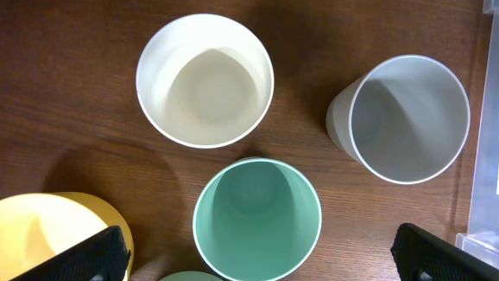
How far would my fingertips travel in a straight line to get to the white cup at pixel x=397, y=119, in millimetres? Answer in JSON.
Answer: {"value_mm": 187}
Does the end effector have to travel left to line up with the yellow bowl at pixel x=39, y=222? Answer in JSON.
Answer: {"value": true}
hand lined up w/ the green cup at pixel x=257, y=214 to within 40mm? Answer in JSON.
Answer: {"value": false}
